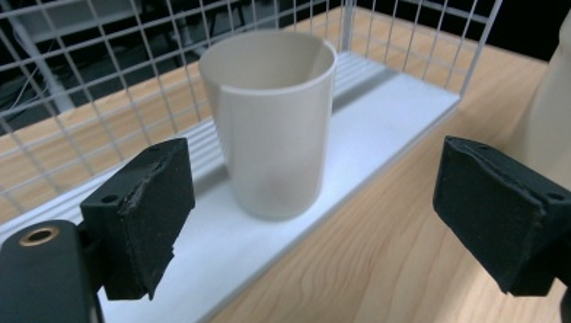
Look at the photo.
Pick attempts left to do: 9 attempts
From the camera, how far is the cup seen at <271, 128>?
15.6 cm.
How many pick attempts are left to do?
9 attempts
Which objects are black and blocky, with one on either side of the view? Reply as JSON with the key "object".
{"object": "gripper fingers"}
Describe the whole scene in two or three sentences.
An off-white, open-topped cup stands on a white board with a wire grid behind it. The board rests on a light wooden surface, and part of another pale object shows at the right edge. Two black gripper fingers reach in from the left and right.
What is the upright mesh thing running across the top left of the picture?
A white wire grid
